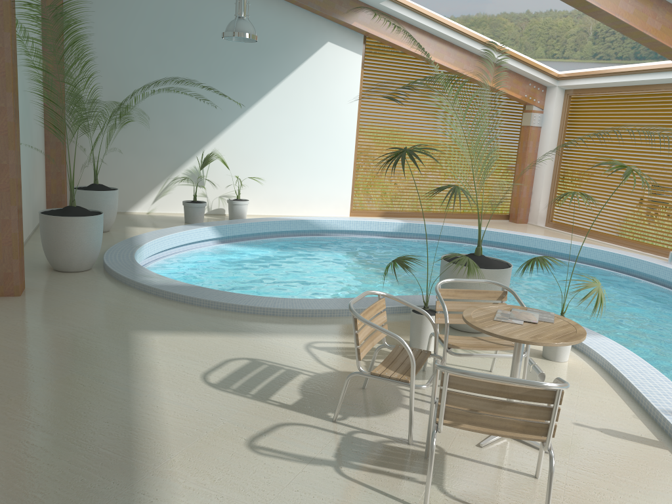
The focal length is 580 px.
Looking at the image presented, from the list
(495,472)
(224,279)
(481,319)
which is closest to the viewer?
(495,472)

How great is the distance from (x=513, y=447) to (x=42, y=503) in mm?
2495

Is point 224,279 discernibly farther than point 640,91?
No

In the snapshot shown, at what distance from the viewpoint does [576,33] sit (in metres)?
16.9

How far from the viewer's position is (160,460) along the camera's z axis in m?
3.02

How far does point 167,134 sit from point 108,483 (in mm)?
8739

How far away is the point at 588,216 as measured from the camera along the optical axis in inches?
484

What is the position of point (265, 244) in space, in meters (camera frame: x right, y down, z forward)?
(-1.23, -0.13, 10.12)

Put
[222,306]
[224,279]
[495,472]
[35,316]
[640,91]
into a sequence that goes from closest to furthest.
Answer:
[495,472] < [35,316] < [222,306] < [224,279] < [640,91]

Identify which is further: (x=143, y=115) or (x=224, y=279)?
(x=143, y=115)

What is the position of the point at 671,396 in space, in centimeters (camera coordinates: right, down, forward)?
(237, 102, 412)

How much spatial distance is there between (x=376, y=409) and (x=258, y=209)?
8.19 meters

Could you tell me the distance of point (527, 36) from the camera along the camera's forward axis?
684 inches

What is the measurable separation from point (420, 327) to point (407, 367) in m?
1.23

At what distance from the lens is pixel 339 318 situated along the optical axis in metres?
5.55

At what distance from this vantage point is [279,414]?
142 inches

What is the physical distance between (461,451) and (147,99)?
905 centimetres

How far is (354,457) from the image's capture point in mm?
3182

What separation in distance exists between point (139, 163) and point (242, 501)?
8.90 meters

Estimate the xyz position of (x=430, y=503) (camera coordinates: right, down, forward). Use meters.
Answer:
(0.46, 1.22, 2.84)

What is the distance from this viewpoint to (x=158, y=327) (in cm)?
494

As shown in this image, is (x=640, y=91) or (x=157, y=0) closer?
(x=157, y=0)

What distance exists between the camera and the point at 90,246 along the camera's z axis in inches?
253
